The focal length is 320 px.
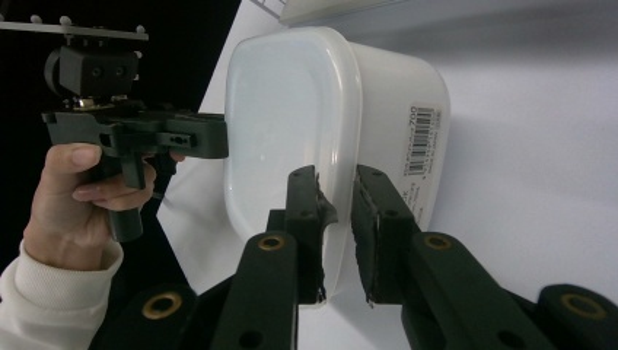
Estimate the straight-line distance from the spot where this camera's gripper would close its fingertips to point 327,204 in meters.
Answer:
0.017

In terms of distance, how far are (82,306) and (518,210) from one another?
1.136 ft

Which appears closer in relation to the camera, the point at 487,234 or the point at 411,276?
the point at 411,276

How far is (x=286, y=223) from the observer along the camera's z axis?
7.4 centimetres

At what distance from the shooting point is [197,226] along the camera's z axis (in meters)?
0.381

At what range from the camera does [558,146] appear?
0.128 m

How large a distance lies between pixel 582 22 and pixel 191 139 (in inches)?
8.01

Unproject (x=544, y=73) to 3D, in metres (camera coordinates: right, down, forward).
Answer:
(0.104, -0.045, 0.139)

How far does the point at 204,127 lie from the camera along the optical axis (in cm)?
19.5

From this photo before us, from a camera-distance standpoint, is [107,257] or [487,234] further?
[107,257]

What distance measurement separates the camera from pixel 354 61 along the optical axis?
0.340 ft

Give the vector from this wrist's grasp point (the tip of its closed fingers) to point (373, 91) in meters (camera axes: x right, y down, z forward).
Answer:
(0.015, -0.037, 0.001)

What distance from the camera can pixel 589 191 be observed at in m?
0.117

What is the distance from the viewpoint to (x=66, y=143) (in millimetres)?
209

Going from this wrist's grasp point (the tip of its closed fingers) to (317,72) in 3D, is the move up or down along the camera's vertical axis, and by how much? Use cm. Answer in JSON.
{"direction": "up", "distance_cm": 4.4}

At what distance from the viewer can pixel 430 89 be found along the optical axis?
0.443ft

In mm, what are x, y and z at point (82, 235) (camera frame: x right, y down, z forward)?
(-186, 50, 259)

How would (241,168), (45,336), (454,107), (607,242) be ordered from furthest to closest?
1. (45,336)
2. (241,168)
3. (454,107)
4. (607,242)

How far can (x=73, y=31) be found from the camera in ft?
0.670

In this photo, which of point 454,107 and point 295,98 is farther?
point 454,107

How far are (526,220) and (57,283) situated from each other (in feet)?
1.116

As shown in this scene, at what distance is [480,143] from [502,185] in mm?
24

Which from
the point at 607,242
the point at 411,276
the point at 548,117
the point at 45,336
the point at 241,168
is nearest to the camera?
the point at 411,276

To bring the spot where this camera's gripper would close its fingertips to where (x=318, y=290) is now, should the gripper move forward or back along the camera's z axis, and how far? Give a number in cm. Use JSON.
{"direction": "back", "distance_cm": 3.5}

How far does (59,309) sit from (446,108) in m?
0.341

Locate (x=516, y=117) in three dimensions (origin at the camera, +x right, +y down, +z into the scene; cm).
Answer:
(9.4, -2.6, 14.3)
